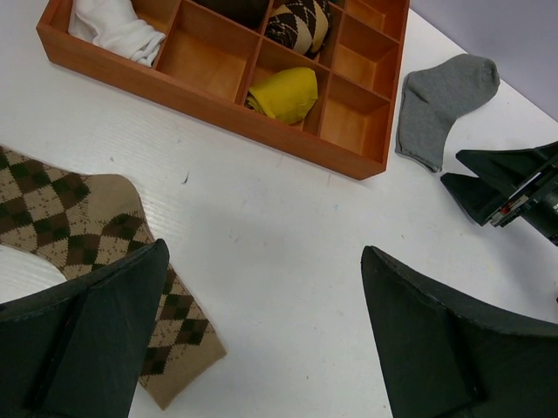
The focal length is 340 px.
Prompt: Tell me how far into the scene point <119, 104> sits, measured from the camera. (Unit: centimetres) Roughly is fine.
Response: That's 33 centimetres.

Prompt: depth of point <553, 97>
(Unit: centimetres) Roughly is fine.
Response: 57 centimetres or so.

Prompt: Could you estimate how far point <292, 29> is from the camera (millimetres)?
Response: 347 millimetres.

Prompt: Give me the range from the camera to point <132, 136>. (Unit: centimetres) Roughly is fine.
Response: 33 centimetres.

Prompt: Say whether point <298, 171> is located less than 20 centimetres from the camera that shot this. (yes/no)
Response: No

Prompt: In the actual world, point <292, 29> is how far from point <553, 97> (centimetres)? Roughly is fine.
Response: approx 51 centimetres

